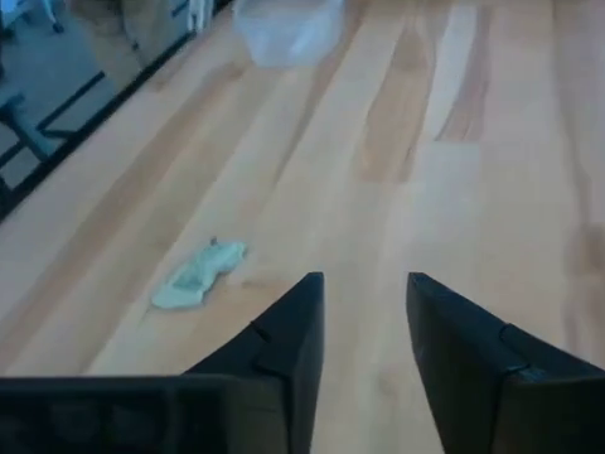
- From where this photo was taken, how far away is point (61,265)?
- Close to 10.4 in.
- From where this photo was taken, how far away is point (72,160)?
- Close to 13.4 in.
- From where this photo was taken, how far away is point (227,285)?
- Close to 9.1 in.
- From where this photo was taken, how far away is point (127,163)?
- Close to 12.8 in.
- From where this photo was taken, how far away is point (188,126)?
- Close to 13.6 in.
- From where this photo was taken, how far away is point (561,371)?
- Close to 2.2 in.
